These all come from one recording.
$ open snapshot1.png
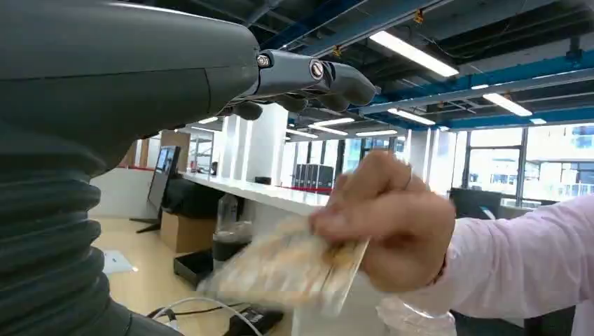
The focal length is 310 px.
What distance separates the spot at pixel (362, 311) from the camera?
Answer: around 15.3 in
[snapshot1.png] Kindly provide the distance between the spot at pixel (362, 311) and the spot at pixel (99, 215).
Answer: around 51.7 in
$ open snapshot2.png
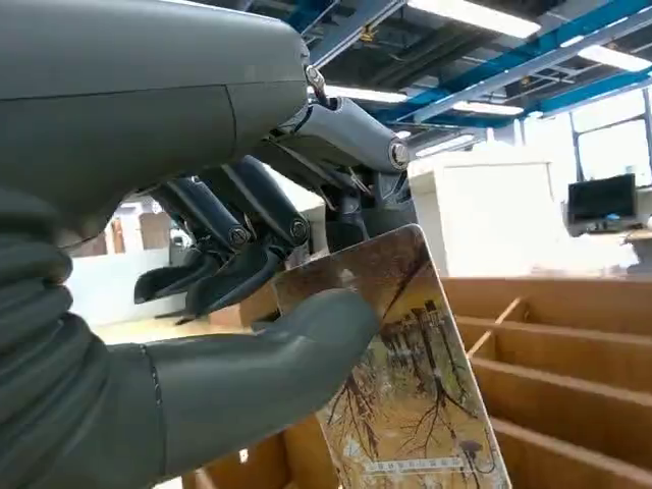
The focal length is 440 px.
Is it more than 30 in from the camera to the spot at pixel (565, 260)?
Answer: no
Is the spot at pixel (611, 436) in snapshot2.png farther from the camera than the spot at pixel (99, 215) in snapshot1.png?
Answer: no
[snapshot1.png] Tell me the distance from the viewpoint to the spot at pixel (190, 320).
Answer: around 21.4 in
